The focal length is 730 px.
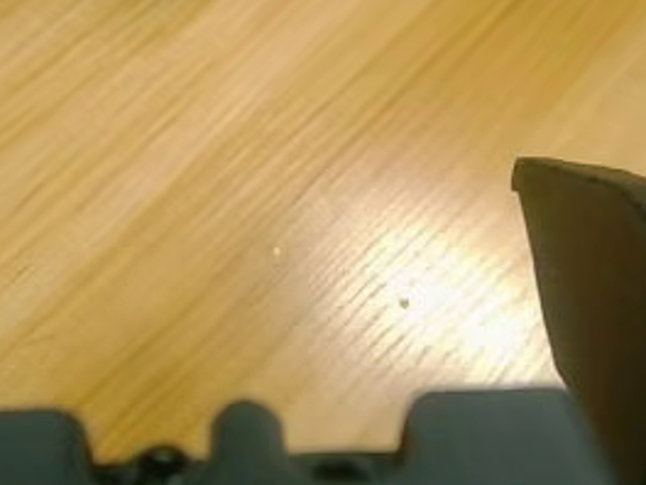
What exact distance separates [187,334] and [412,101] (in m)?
0.110

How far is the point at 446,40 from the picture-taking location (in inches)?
10.34

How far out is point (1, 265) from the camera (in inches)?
8.17

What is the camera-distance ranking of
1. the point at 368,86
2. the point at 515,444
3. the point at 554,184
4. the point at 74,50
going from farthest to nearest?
the point at 368,86
the point at 74,50
the point at 554,184
the point at 515,444

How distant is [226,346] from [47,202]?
2.79 inches

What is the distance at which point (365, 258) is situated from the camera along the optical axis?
0.236 metres

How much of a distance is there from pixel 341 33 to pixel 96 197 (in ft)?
0.333

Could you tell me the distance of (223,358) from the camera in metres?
0.217

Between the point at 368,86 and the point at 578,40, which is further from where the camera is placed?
the point at 578,40

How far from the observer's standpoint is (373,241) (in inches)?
9.38

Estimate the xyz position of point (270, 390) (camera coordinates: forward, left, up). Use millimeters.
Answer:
(219, 16, -45)

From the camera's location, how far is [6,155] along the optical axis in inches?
8.48

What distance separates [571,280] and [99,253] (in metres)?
0.148

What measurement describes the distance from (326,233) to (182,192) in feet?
0.158

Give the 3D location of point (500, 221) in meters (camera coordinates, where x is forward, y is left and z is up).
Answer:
(0.251, -0.058, 0.007)

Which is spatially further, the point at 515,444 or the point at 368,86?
the point at 368,86

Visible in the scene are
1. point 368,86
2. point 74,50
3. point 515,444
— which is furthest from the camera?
point 368,86

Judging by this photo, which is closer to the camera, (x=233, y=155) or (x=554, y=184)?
(x=554, y=184)

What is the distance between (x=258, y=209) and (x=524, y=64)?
0.110 metres

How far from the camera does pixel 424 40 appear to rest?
260 mm

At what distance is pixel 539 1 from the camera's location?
0.275m

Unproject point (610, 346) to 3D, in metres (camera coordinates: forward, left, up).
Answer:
(0.099, -0.037, -0.014)

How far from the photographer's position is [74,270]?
0.697 ft
